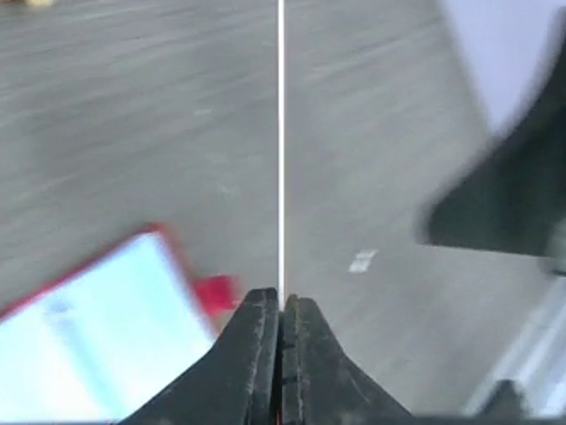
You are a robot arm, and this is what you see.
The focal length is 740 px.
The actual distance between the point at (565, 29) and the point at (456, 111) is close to 430 mm.
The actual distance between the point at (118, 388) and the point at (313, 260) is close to 184 mm.
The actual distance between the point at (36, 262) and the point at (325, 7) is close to 335 mm.
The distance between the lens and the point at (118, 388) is 354 mm.
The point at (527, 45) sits 718 mm from the camera.
